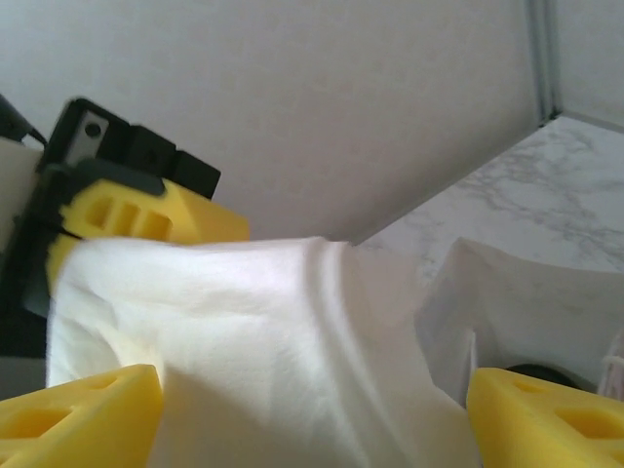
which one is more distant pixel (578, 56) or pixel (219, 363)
Pixel (578, 56).
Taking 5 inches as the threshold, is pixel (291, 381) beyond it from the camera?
Nope.
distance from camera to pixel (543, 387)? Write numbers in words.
Three inches.
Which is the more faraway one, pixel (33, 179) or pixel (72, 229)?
Pixel (33, 179).
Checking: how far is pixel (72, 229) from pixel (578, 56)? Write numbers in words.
Thirty-four inches.
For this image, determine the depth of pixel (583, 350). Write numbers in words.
Twelve inches.
